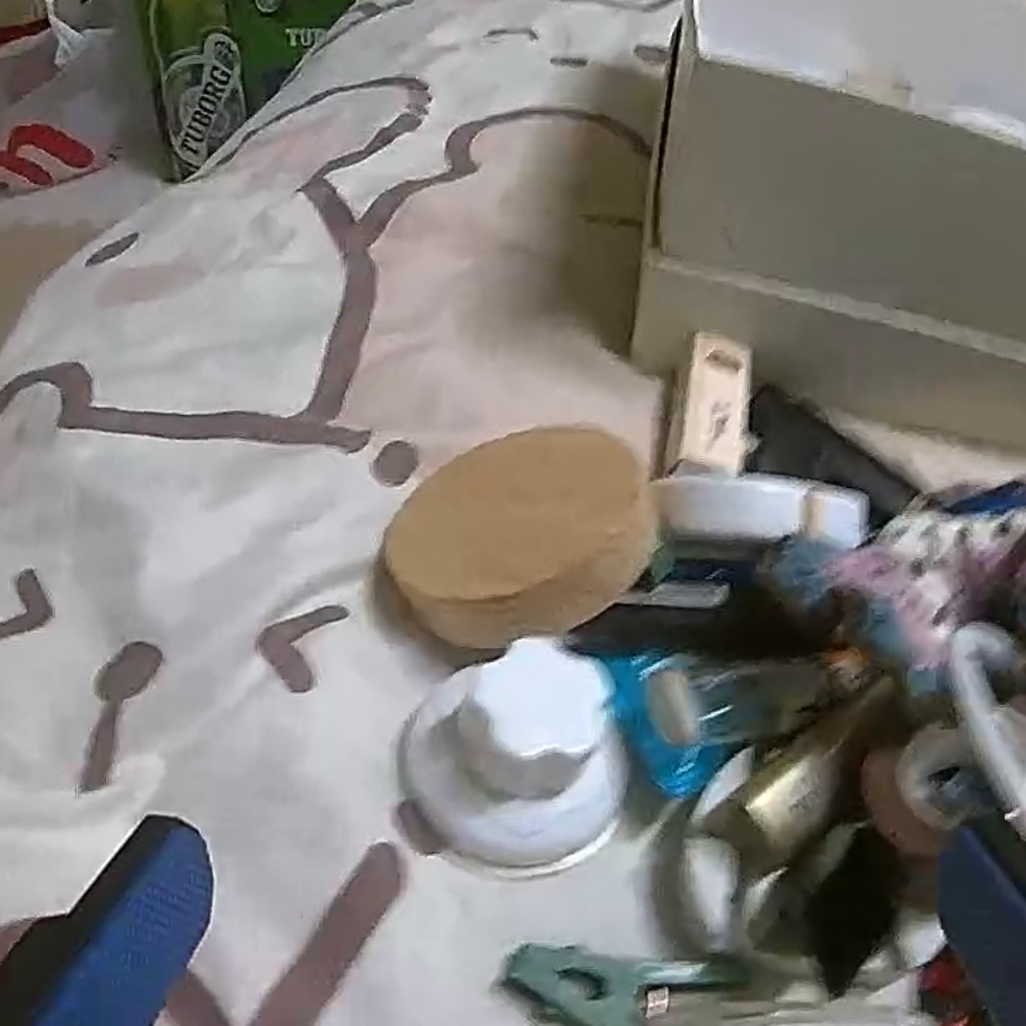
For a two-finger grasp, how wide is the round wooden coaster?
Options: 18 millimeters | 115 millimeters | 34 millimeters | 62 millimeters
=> 62 millimeters
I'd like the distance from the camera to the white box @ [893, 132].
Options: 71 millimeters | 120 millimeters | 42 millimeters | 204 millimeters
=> 204 millimeters
